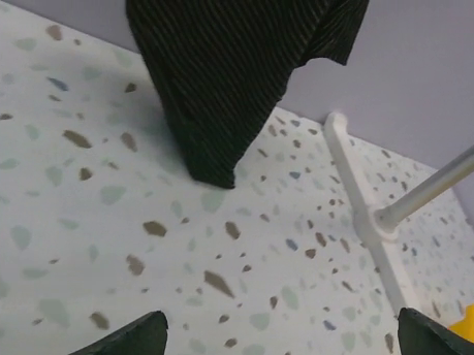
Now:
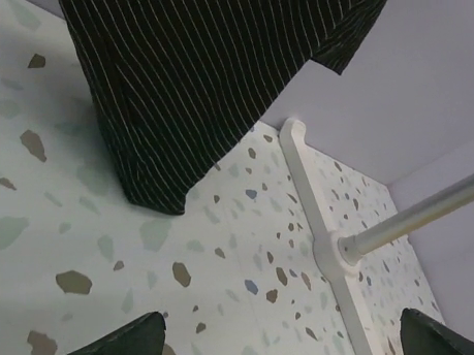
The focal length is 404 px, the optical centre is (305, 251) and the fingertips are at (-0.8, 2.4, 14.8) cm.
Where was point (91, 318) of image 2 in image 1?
[166, 252]
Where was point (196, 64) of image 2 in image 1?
[224, 70]
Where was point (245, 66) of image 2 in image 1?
[257, 67]
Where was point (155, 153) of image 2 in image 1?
[205, 138]
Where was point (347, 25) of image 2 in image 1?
[335, 24]
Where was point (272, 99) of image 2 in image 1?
[282, 89]
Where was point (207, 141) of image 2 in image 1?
[240, 127]
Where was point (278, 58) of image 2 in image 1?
[279, 57]
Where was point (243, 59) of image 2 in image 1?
[254, 61]
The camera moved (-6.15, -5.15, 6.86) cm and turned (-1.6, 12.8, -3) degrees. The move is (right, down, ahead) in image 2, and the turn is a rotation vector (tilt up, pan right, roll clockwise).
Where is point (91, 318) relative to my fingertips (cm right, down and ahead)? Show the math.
Same point in image 1: (166, 252)
Lens distortion: small
With the camera's turn undone = (166, 252) rotated by (1.6, -12.8, 3) degrees = (55, 229)
Shift in y = 229 - 318 = -89 px
Pixels from centre = 229 - 251 = -22 px
Depth = (focal length × move down - pixels from centre × move ahead) / shift = (404 × (-5.15) - (-22) × 6.86) / (-89) = (-2080.6 - (-150.92)) / (-89) = -1929.68 / (-89) = 21.7 cm
Right of the camera = (x - centre x) × depth / focal length = (91 - 305) × 21.7 / 404 = -11.5 cm
Down from the camera = (y - centre y) × depth / focal length = (318 - 251) × 21.7 / 404 = 3.6 cm
From the fingertips = (right, down, depth) - fingertips = (-11.5, 3.6, 21.7) - (-0.8, 2.4, 14.8) = (-10.7, 1.2, 6.9) cm
If I closed now, would that point be between the fingertips? no
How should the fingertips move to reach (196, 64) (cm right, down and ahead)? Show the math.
Same point in image 1: (224, 70)
Lens distortion: small
With the camera's turn undone = (224, 70) rotated by (1.6, -12.8, 3) degrees = (133, 36)
Shift in x = 133 - 196 = -63 px
Pixels from centre = 133 - 305 = -172 px
Depth = (focal length × move right - pixels from centre × move ahead) / shift = (404 × (-6.15) - (-172) × 6.86) / (-63) = (-2484.6 - (-1179.92)) / (-63) = -1304.68 / (-63) = 20.7 cm
Right of the camera = (x - centre x) × depth / focal length = (196 - 305) × 20.7 / 404 = -5.6 cm
Down from the camera = (y - centre y) × depth / focal length = (64 - 251) × 20.7 / 404 = -9.6 cm
From the fingertips = (right, down, depth) - fingertips = (-5.6, -9.6, 20.7) - (-0.8, 2.4, 14.8) = (-4.8, -12.0, 5.9) cm
If I closed now, would that point be between the fingertips? no
